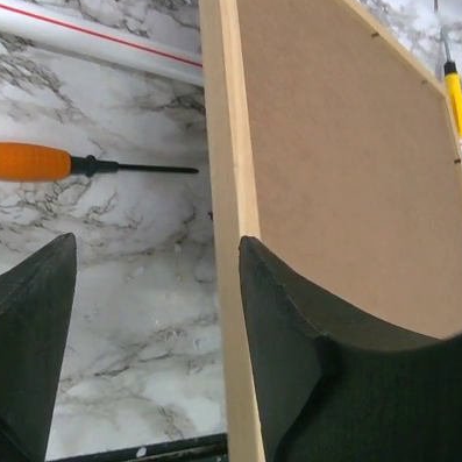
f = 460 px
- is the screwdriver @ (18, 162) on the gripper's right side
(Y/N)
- N
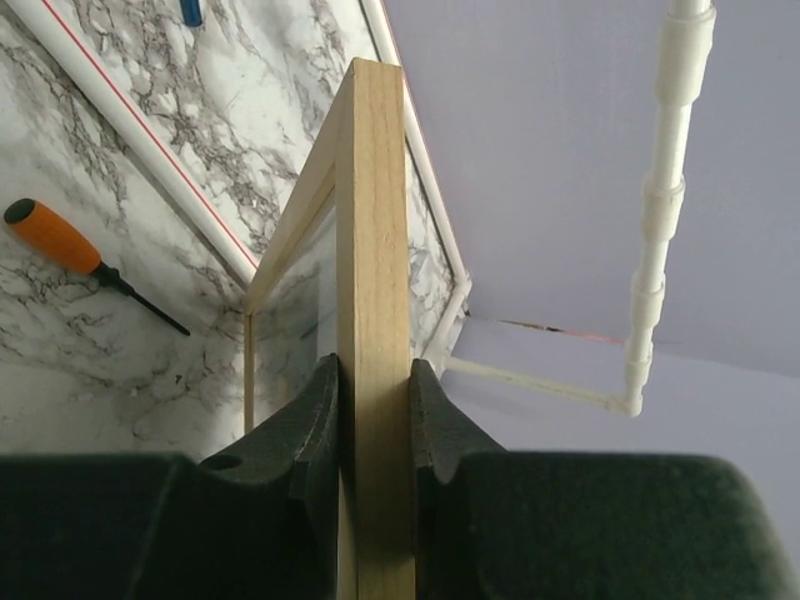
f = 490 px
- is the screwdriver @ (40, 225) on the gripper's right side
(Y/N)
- N
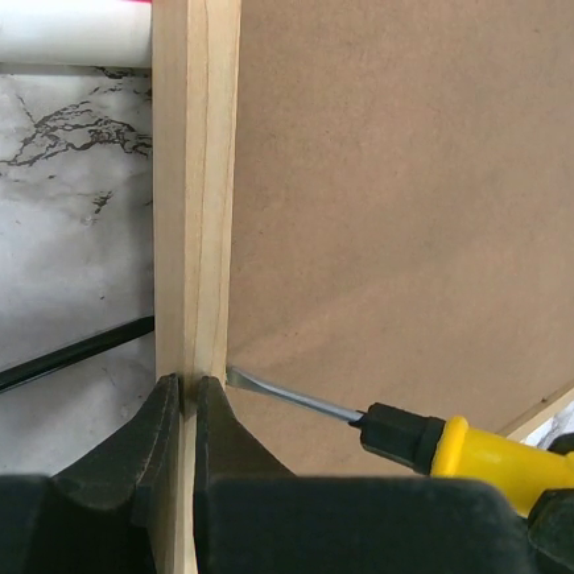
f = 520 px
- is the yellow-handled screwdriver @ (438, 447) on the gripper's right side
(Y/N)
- Y
